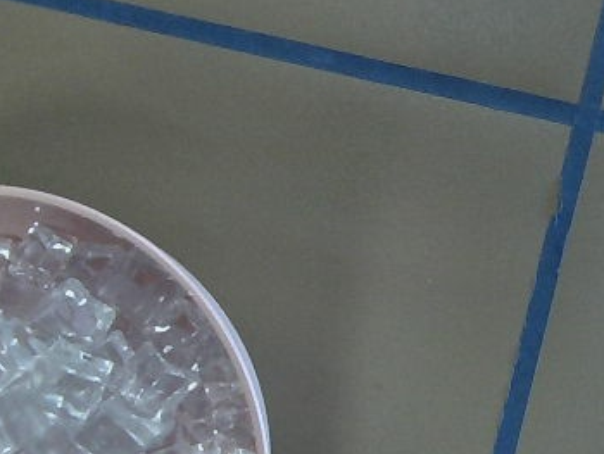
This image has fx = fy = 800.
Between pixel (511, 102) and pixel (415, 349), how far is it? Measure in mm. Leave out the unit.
119
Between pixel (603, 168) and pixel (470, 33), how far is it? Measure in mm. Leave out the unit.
84
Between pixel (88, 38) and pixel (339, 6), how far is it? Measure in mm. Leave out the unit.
115
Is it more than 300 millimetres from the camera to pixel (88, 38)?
yes
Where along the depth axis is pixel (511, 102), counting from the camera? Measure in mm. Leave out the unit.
350
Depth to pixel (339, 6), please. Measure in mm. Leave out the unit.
363
